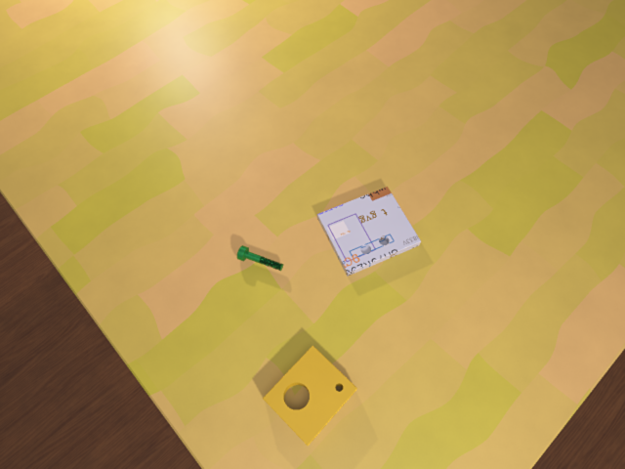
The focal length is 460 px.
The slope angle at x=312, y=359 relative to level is 0 deg.
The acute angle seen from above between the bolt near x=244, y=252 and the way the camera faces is 68 deg.
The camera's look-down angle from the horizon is 64 deg.
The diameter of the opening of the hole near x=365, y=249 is 0.01 metres.
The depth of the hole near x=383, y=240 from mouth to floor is 0.01 metres.
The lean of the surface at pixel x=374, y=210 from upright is 90 deg.
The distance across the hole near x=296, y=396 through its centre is 0.02 metres.
